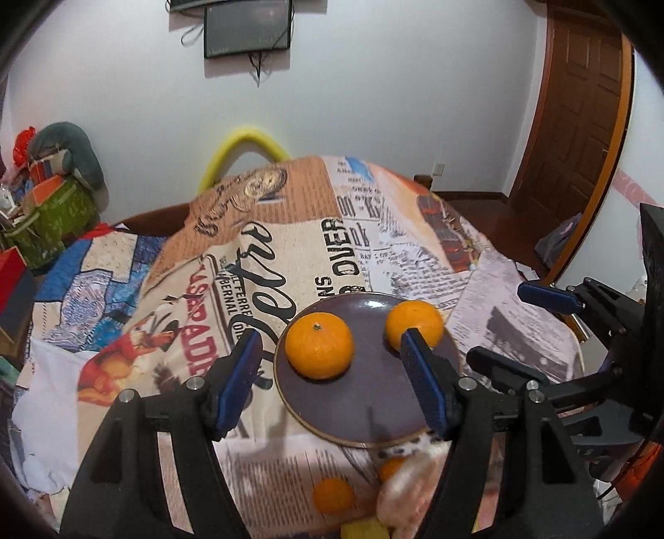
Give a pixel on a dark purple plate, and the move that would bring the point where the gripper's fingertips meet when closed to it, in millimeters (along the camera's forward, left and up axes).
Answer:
[365,411], offset (83, -31, -101)

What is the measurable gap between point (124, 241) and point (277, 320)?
692mm

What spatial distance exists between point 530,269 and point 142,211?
96.45 inches

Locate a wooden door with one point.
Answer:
(581,104)

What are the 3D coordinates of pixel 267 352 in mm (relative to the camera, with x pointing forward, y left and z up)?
(257, 71, -91)

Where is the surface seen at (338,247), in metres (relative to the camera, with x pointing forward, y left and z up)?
(0.401, -0.008, 0.032)

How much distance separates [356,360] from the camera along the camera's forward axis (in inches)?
10.23

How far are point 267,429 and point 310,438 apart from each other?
0.130 ft

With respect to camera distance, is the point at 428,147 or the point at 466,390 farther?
the point at 428,147

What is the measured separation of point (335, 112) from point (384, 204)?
970 mm

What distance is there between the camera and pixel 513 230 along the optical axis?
5.331 ft

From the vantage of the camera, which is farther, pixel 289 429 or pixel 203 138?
pixel 203 138

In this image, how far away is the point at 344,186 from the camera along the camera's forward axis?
20.50 inches

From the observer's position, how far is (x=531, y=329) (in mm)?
296

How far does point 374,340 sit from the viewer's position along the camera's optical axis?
0.279 metres

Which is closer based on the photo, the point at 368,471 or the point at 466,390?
the point at 466,390

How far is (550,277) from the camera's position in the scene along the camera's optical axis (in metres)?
1.015

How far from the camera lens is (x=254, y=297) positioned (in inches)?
12.76

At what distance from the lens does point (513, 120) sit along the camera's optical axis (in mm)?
1420
